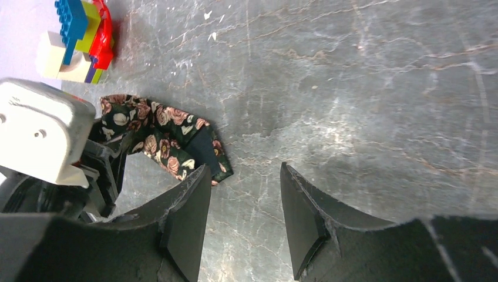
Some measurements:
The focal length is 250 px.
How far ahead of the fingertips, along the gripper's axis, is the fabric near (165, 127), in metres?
around 0.118 m
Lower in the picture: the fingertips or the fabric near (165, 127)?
the fingertips
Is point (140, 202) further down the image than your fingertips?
yes
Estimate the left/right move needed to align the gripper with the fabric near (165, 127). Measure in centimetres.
9.4 cm left
